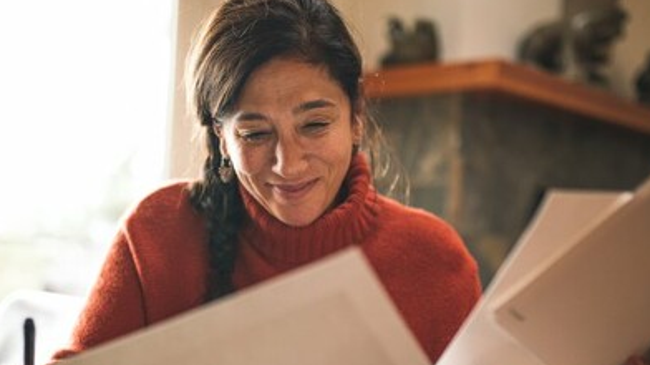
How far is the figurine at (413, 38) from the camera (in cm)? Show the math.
Opposite edges: (380, 57), (439, 57)
True span ~ 20.0 cm
Span in the image = 439 - 380 = 59 px
Focal length ~ 880 px
Depth = focal length * true span / span in the image = 880 * 20.0 / 59 = 298.3 cm
